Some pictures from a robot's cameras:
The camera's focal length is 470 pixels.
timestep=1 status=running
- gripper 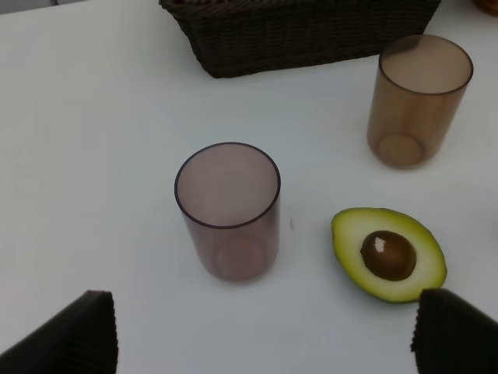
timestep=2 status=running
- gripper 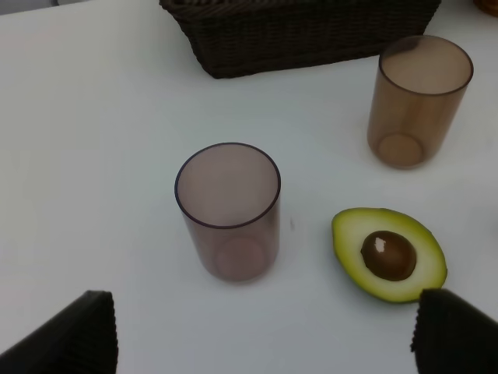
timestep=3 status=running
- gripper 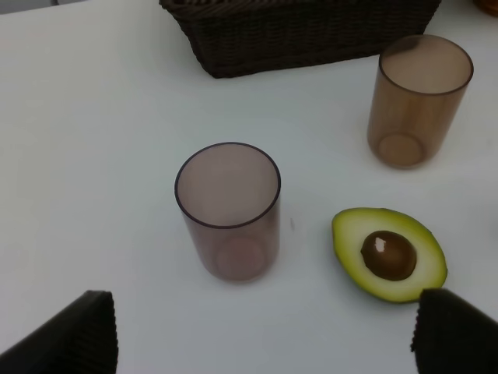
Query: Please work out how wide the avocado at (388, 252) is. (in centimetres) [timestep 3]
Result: 7.6 centimeters
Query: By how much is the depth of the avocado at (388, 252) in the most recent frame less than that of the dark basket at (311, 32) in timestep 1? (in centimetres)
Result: 14.1 centimeters
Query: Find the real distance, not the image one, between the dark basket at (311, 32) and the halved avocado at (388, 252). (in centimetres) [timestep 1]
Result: 24.9 centimeters
